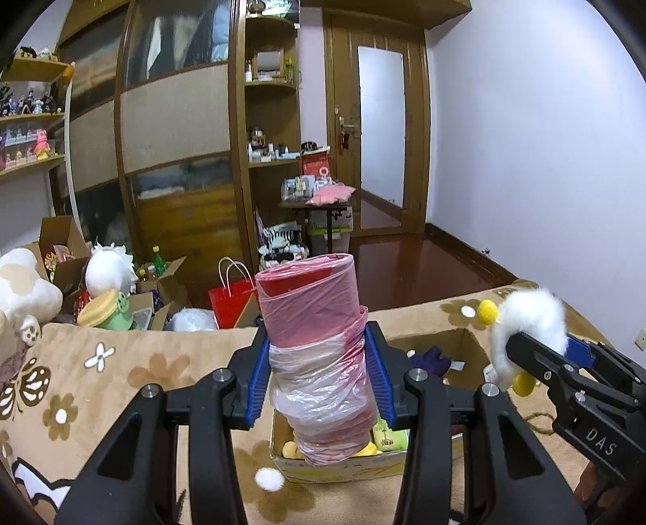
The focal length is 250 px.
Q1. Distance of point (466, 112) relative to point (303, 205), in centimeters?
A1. 147.6

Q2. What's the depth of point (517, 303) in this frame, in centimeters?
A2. 11.5

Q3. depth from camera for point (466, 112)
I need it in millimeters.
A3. 1378

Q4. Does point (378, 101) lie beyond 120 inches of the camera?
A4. Nope.

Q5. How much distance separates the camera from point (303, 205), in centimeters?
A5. 116.9

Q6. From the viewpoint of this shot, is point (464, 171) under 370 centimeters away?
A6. Yep.

